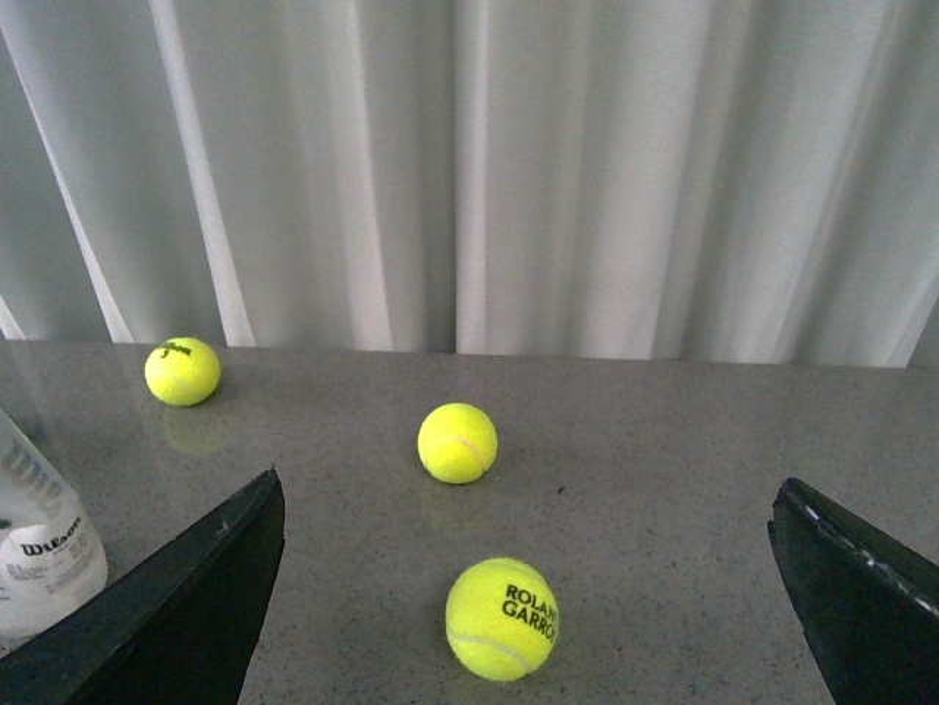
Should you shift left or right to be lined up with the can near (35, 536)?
left
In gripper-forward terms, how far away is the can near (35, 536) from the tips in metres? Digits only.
0.167
